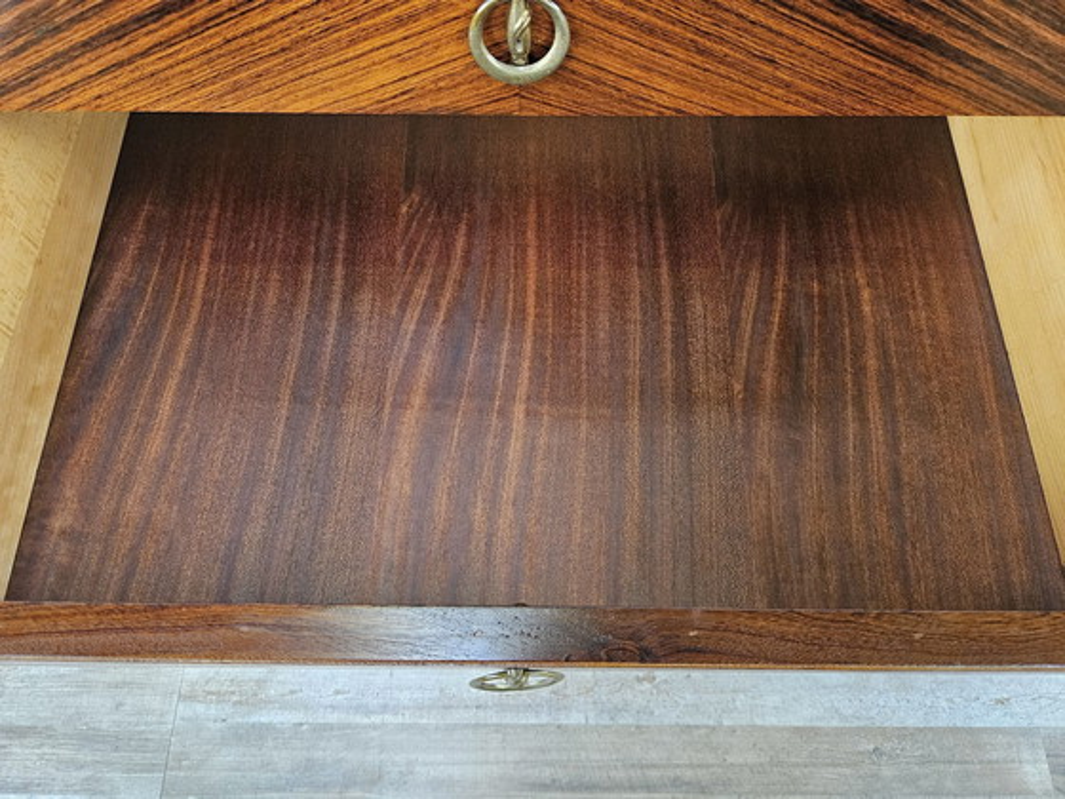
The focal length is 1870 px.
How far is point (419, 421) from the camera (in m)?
1.074
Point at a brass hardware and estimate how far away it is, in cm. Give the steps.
Position in the image: (516, 680)
Edge pixels: (470, 683), (561, 676)
Span in the image = √((561 - 470)² + (683 - 676)²) = 91 px
True span ≈ 5.0 cm
Distance = focal length × true span / span in the image = 1870 × 5.0 / 91 = 102.7 cm
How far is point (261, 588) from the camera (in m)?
1.023
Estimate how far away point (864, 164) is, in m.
1.179
